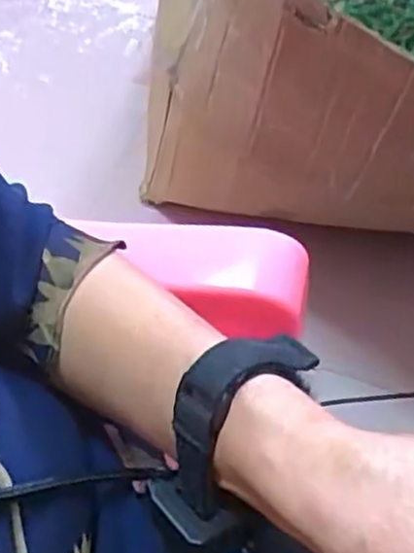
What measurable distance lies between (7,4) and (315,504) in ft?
4.181

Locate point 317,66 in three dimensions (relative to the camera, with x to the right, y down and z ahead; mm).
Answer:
(102, -195, 617)

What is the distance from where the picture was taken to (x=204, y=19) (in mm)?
720

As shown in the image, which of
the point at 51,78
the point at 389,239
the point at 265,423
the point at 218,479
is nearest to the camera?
the point at 265,423

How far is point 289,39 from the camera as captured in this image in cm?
60.9

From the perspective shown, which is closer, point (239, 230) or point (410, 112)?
point (239, 230)

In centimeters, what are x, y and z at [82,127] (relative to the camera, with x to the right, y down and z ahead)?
(-23.2, -27.9, 124.9)

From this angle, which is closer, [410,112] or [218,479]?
[218,479]

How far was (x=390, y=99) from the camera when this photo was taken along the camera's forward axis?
61.0cm

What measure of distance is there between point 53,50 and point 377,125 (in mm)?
770

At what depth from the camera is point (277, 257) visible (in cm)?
41.9

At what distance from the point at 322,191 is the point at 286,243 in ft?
1.320

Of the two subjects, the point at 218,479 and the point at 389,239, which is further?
the point at 389,239

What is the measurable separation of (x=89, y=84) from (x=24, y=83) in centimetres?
12.8

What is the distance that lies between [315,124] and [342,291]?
0.472 m

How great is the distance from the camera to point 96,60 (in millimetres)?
1203

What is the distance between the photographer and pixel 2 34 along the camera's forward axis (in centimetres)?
123.3

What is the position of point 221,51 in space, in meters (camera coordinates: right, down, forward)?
(0.015, -0.237, 0.700)

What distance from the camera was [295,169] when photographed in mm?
785

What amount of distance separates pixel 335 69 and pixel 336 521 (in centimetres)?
48.2

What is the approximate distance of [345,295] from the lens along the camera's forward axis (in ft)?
3.711

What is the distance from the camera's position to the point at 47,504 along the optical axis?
277 millimetres

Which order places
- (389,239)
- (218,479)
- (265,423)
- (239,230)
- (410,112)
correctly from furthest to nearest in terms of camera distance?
(389,239), (410,112), (239,230), (218,479), (265,423)
